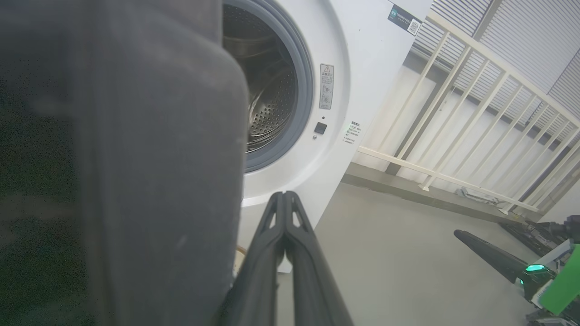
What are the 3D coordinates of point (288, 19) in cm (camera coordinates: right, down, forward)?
(-0.1, -20.7, 33.3)

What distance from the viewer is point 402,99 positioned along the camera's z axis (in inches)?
46.31

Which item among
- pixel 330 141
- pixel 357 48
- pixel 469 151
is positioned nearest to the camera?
pixel 357 48

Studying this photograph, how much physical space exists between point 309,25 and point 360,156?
1.218 metres

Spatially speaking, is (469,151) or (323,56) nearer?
(323,56)

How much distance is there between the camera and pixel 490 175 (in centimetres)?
134.5

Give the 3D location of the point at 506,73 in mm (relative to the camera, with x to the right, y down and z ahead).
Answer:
(1059, -413, 1048)

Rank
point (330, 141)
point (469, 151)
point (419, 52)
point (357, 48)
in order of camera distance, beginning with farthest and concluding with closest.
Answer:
point (469, 151)
point (419, 52)
point (330, 141)
point (357, 48)

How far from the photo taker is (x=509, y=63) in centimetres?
111.5

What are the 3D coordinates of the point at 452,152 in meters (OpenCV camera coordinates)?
(0.936, -0.026, 1.270)

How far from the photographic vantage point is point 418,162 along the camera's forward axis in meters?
1.349

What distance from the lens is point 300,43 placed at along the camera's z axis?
358 millimetres

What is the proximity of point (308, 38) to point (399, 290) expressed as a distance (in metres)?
0.829

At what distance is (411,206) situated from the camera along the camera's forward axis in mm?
1338

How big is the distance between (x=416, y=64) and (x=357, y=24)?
0.922 metres

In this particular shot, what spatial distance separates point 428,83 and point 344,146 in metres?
0.969

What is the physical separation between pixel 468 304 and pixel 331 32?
104.7cm

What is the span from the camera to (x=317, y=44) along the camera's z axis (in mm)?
370

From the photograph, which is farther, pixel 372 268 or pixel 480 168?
pixel 480 168

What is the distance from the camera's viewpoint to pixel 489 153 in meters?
1.274

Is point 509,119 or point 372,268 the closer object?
point 372,268

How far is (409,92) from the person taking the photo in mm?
1158

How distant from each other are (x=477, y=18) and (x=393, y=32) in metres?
1.078
